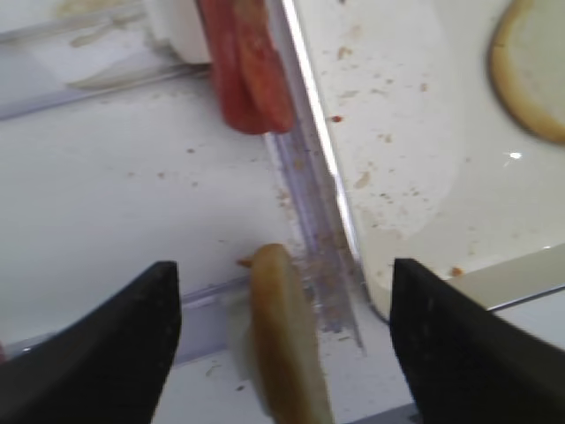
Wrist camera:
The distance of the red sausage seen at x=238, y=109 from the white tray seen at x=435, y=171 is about 116 mm.
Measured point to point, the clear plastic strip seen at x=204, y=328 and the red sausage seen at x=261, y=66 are 144 mm apart.
